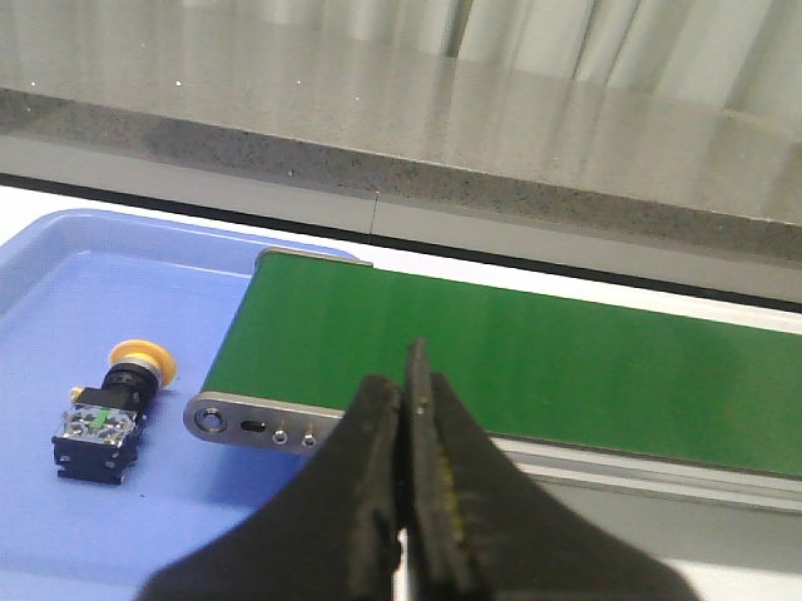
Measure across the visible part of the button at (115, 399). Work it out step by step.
Real span: about 8.2 cm
Edge pixels: (79, 478), (143, 340)
Span in the image = sqrt((143 - 79)^2 + (478 - 340)^2) = 152 px
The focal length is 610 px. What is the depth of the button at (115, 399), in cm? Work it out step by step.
Depth = focal length * real span / span in the image = 610 * 8.2 / 152 = 32.9 cm
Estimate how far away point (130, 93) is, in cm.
58.8
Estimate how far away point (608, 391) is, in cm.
35.4
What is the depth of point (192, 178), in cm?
58.3
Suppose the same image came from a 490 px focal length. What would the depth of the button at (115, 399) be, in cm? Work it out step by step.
Depth = focal length * real span / span in the image = 490 * 8.2 / 152 = 26.4 cm
